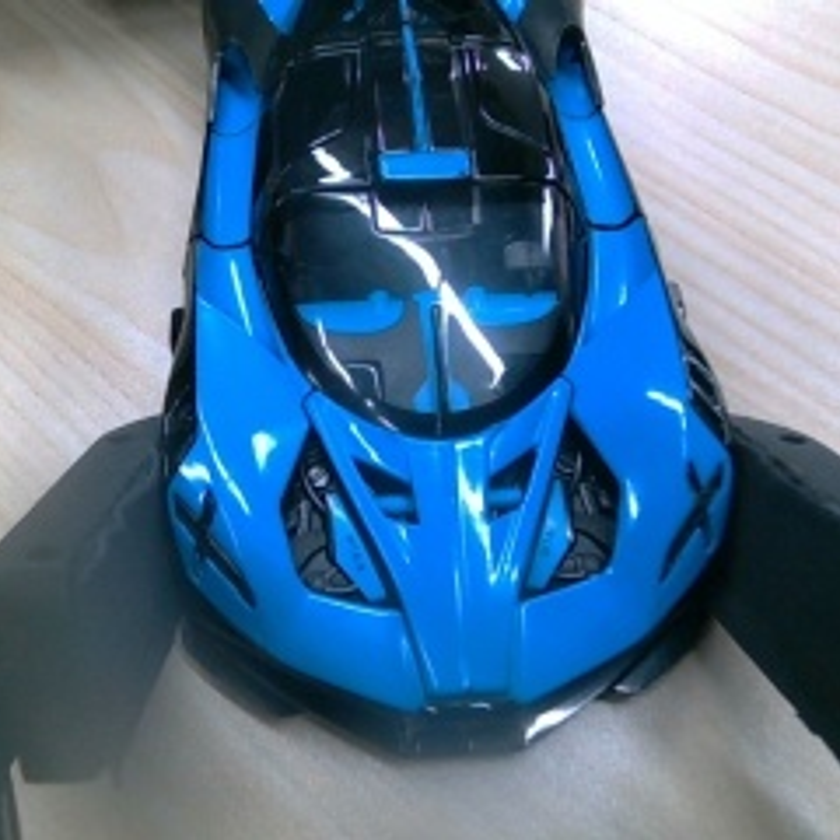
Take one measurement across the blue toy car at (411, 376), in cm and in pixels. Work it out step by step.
Real size ≈ 5.9 cm
Opposite edges: (173, 376), (712, 376)
Size in the image = 712 - 173 = 539 px
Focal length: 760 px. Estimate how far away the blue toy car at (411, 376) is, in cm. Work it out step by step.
Depth = focal length * real size / size in the image = 760 * 5.9 / 539 = 8.3 cm
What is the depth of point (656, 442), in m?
0.078
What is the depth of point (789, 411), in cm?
11.8
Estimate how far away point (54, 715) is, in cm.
6.7
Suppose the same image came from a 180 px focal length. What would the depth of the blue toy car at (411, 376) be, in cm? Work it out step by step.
Depth = focal length * real size / size in the image = 180 * 5.9 / 539 = 2.0 cm
